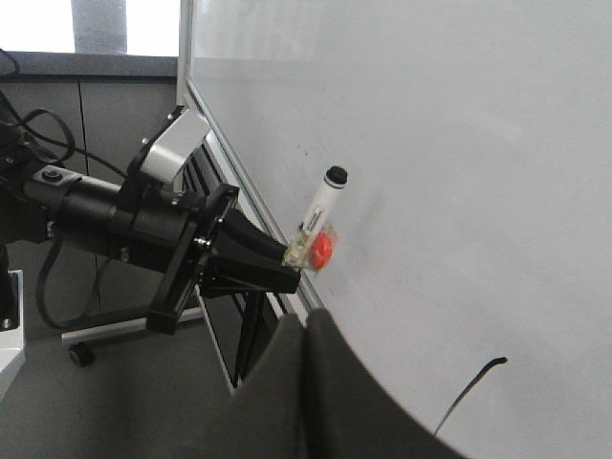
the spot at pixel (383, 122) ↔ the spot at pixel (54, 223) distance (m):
0.245
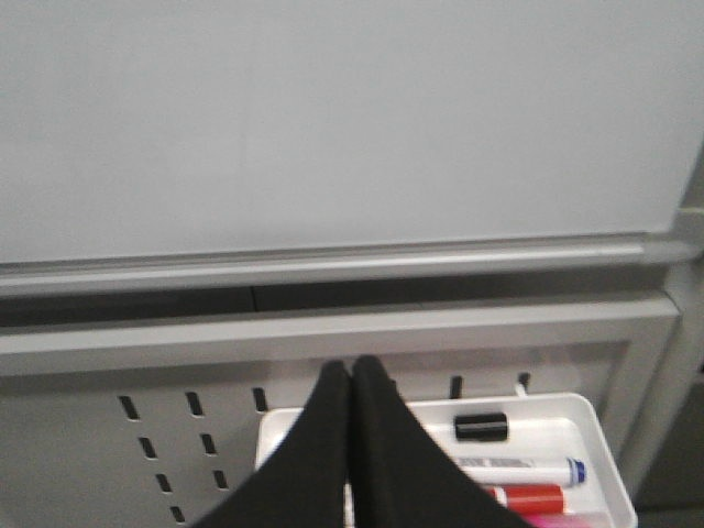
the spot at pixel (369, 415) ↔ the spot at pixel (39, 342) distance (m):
0.266
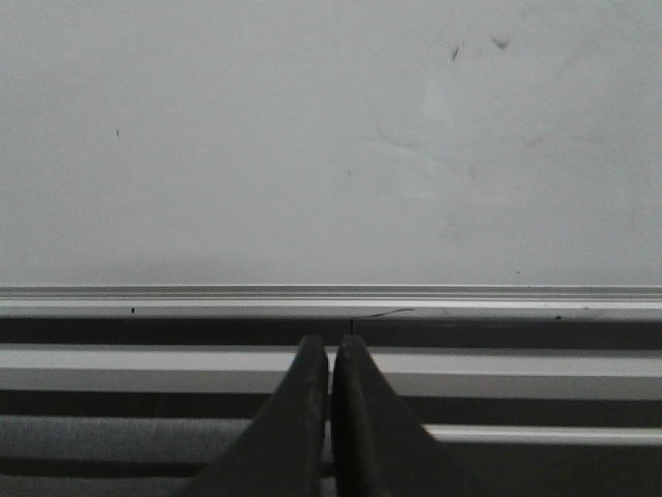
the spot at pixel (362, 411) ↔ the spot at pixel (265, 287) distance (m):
0.181
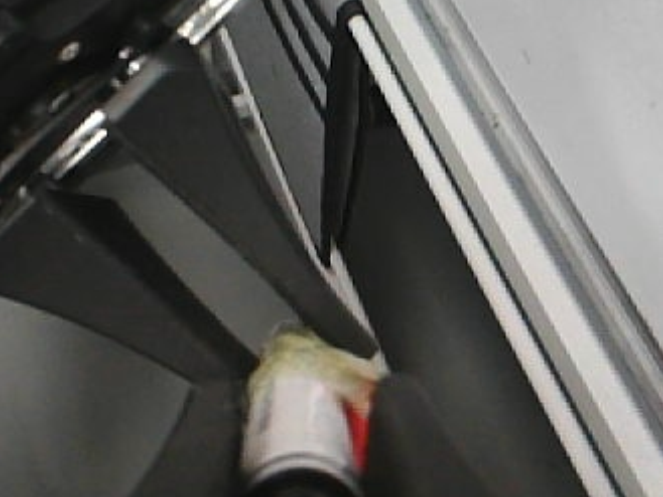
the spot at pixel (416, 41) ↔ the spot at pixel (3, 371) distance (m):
0.910
